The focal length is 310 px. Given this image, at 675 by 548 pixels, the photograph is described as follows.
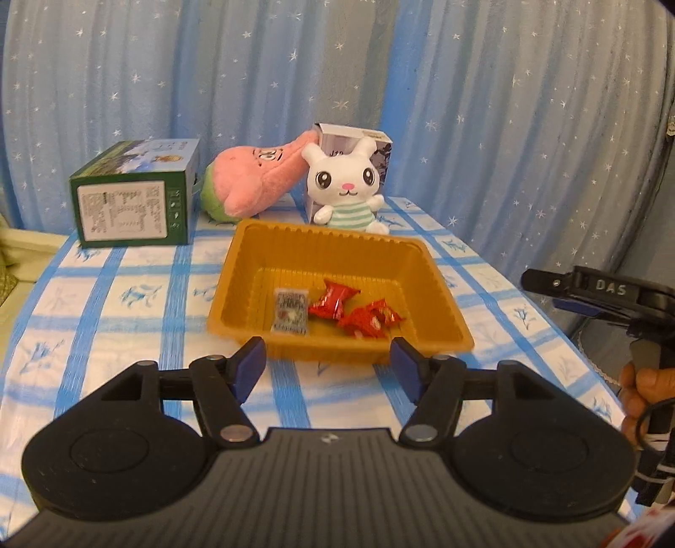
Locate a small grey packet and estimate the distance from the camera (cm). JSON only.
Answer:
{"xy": [290, 312], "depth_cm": 36.0}

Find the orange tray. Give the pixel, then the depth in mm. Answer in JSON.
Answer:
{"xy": [438, 295], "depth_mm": 379}

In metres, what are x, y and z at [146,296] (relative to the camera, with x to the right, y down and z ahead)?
(-0.240, 0.039, 0.362)

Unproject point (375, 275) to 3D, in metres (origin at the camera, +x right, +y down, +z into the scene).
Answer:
(0.069, 0.013, 0.474)

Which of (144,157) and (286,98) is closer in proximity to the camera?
(144,157)

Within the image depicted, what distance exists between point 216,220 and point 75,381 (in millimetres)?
385

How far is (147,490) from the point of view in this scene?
0.04 meters

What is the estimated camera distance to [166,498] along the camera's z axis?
38 millimetres

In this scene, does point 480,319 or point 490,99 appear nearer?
point 480,319

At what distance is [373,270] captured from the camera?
46.9 cm

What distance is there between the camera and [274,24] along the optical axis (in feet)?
1.95

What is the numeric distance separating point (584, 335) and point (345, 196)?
1313 mm

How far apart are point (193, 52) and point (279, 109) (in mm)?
287

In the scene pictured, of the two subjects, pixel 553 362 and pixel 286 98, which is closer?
pixel 553 362

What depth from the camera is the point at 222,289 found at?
12.10 inches

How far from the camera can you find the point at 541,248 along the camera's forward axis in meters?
0.99

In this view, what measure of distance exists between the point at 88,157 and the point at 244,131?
1.681ft

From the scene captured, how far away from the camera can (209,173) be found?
1.751ft

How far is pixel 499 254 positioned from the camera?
98.4 centimetres
